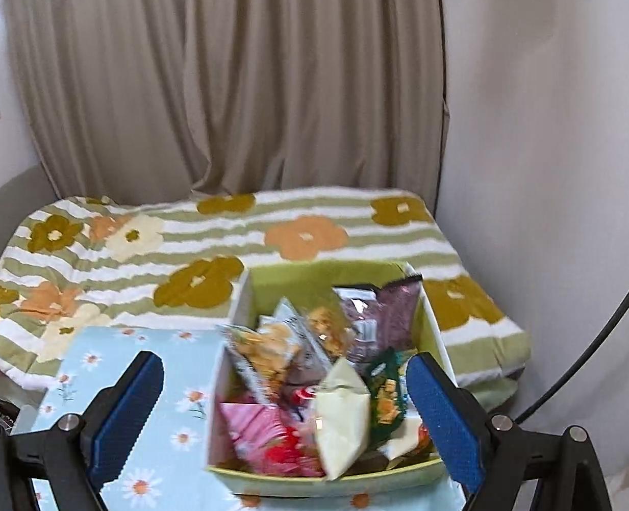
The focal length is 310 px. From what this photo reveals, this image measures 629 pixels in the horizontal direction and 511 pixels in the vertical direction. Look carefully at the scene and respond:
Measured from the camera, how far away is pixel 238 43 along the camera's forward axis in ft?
3.583

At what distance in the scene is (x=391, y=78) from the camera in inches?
48.97

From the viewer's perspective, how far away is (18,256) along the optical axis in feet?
2.955

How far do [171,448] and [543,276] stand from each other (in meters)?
0.946

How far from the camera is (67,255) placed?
39.95 inches

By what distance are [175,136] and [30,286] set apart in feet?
3.198

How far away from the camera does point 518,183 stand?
80.2cm

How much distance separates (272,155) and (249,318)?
3.966 ft

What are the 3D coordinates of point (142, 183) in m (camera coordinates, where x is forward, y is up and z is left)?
(1.505, 0.409, 0.938)

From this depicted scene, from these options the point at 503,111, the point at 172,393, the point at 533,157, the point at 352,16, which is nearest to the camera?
the point at 172,393

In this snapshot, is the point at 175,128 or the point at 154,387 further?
the point at 175,128

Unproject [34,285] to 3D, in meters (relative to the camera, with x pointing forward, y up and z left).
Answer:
(0.807, -0.098, 1.034)

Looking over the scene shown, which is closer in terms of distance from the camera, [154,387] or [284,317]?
[154,387]

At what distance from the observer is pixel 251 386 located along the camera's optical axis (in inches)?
12.40

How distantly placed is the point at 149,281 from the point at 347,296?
2.664 ft

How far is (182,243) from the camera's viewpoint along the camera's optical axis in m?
1.124

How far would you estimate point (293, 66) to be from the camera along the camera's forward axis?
1.178 metres

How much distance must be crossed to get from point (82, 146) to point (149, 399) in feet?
6.089

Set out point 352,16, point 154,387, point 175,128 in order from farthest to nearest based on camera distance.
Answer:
point 175,128 → point 352,16 → point 154,387

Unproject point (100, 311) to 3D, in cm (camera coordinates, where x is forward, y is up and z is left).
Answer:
(80.9, -17.3, 67.4)

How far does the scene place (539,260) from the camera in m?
0.724

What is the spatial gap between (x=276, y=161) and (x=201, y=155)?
38.2 centimetres

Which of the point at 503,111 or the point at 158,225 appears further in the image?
the point at 158,225
